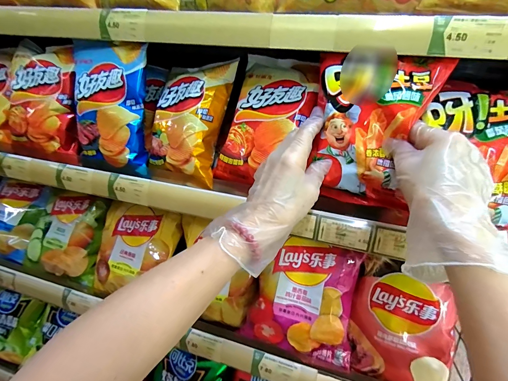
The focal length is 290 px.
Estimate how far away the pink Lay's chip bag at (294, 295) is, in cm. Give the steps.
Endpoints: (334, 246), (304, 359)
Actual span: about 16.7 cm
Apparent span = sqrt((334 - 304)^2 + (359 - 246)^2) = 117 px
Distance from the camera = focal length * actual span / apparent span = 290 * 16.7 / 117 = 41.4 cm
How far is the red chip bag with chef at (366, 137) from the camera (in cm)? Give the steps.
Endpoints: (404, 56), (404, 210)
Actual span: about 17.2 cm
Apparent span = 210 - 56 = 154 px
Distance from the camera = focal length * actual span / apparent span = 290 * 17.2 / 154 = 32.4 cm
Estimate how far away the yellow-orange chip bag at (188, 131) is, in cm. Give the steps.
Endpoints: (201, 66), (176, 183)
Actual span: about 18.0 cm
Apparent span = sqrt((201 - 176)^2 + (183 - 66)^2) = 120 px
Distance from the camera = focal length * actual span / apparent span = 290 * 18.0 / 120 = 43.5 cm
